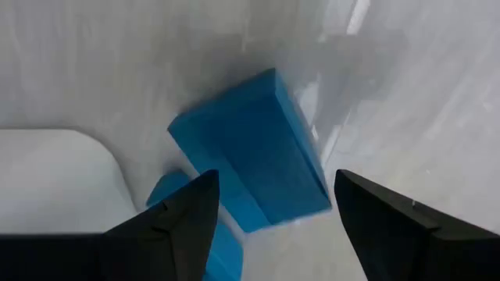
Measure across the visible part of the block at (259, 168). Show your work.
Real span ≈ 6.9 cm
Opposite edges: (221, 93), (286, 220)
Apparent span = √((286 − 221)² + (220 − 93)²) = 143 px
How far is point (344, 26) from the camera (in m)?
0.102
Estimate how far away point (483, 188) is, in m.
0.137
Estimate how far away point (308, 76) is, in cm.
11.3
